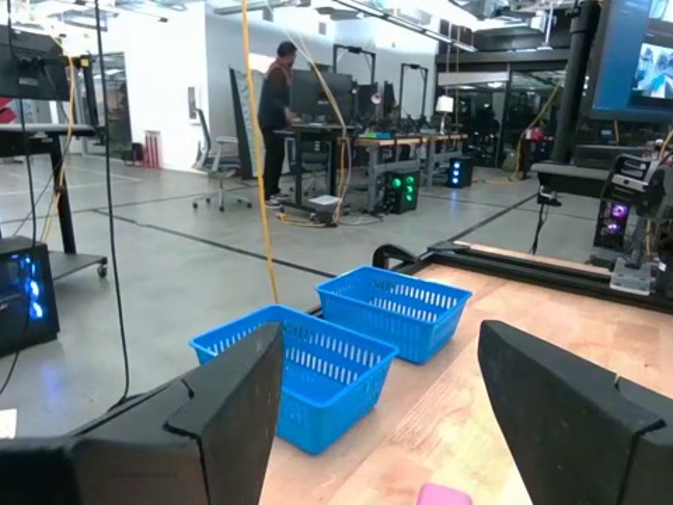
Tell me how much more distant the surface at (490, 164) is than the table seen at (530, 337). Use feet. Round it. Spell it out. twenty feet
The surface at (157, 286) vs the surface at (468, 104): is the first one nearer the camera? Yes or no? yes
In this photo, does the surface at (309, 439) lie less than 0.46 feet from the point the shot was taken from? Yes or no? no
The surface at (149, 69) — depth? Use feet. Round it. Spell it out. twenty feet
What distance is there between the table seen at (530, 337) and the surface at (157, 286)? Use feet. Round it. Spell it out. ten feet
Distance, the surface at (424, 270) to the surface at (171, 82)? Use feet. Round it. Spell it out. twenty feet
